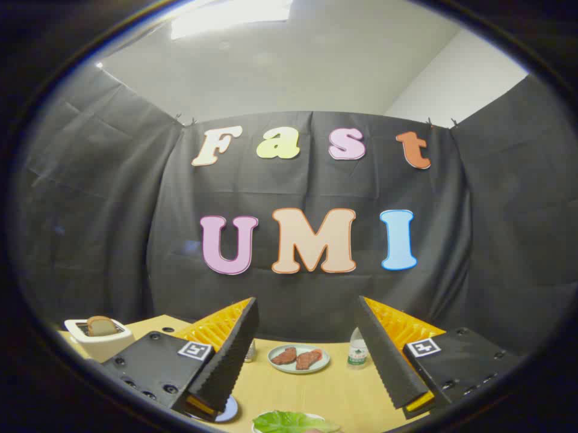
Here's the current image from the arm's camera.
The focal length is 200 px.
### please estimate depth for the point at (236, 84)
[mm] Tell me briefly.
Around 1736 mm.

### Camera distance of the point at (214, 127)? [mm] Tell me briefly.
Around 1141 mm.

### I need to know which of the point at (453, 187) and the point at (344, 121) is farther from the camera. Answer in a sentence.
The point at (344, 121) is more distant.

### Tell me if the point at (251, 295) is nearer to the camera than 600 mm. Reply YES or NO.
NO

### What is the depth value of the point at (337, 174)? [mm] Answer in a sentence.
The point at (337, 174) sits about 932 mm away.

### Depth of the point at (409, 199) from the viewer? [mm] Answer in a sentence.
The camera is 863 mm from the point at (409, 199).

